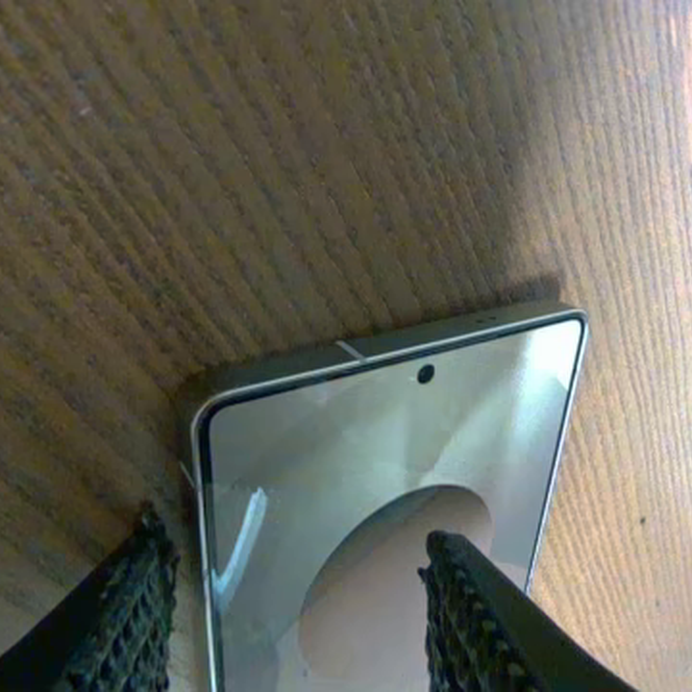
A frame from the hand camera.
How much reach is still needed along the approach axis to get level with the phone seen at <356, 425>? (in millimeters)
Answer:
11
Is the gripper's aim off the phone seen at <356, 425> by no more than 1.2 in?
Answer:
Yes
